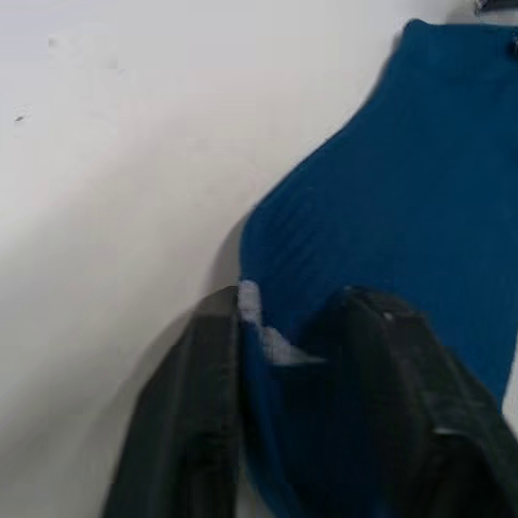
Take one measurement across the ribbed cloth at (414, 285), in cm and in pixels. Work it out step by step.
Actual size ≈ 8.1 cm
Edge pixels: (284, 178), (510, 364)
Size in the image = √((510 - 284)² + (364 - 178)²) = 293 px
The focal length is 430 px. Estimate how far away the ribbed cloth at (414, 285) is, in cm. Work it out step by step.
Depth = focal length × actual size / size in the image = 430 × 8.1 / 293 = 11.9 cm
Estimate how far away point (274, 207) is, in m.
0.108
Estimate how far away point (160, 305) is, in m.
0.095
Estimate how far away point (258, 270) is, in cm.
9.8
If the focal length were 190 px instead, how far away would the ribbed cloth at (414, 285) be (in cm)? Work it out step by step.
Depth = focal length × actual size / size in the image = 190 × 8.1 / 293 = 5.3 cm
